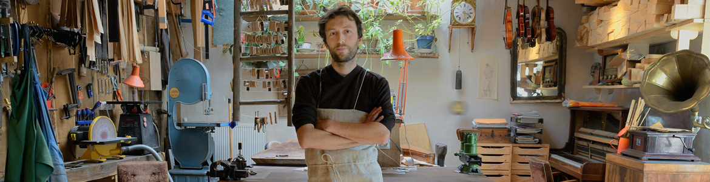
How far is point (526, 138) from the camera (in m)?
5.67
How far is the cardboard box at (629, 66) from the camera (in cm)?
464.5
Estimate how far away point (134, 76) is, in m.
5.20
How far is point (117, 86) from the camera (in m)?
5.55
